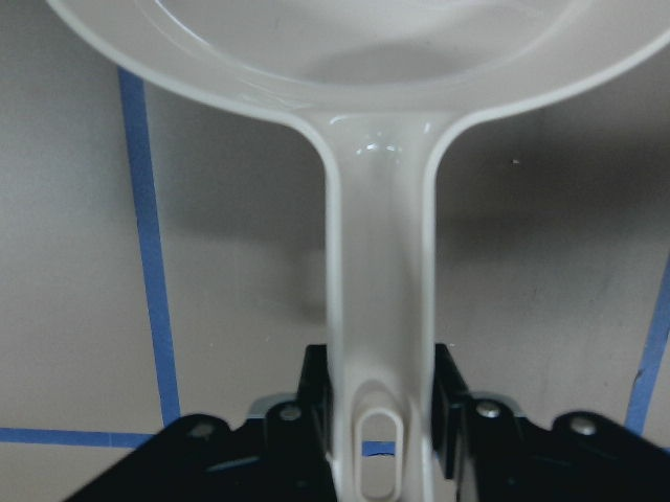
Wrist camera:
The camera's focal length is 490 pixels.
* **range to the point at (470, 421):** 10.6cm
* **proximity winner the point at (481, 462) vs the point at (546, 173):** the point at (481, 462)
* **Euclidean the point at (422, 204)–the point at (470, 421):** 6.8cm
